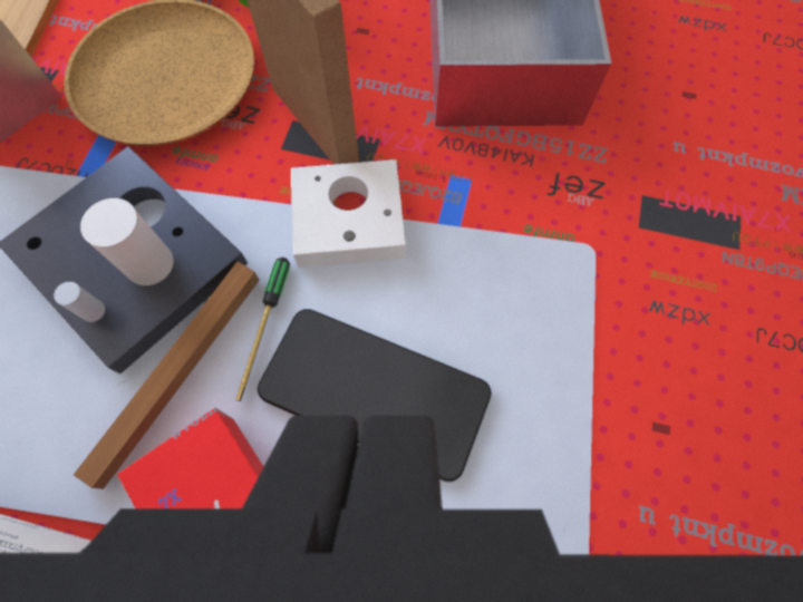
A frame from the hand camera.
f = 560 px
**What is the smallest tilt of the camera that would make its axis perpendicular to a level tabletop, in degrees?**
22

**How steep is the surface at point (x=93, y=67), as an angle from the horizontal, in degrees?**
23

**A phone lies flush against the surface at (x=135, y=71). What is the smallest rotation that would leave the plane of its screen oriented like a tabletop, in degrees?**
0

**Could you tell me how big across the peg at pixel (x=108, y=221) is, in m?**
0.035

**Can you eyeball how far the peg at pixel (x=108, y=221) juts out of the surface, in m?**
0.061

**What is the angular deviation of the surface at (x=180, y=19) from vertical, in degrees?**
66

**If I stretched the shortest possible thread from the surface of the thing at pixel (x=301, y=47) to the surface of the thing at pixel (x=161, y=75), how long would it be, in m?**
0.016

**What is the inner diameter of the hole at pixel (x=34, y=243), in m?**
0.011

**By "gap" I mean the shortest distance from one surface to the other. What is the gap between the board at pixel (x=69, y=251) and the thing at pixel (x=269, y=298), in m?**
0.022

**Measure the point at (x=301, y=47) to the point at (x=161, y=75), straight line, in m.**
0.202

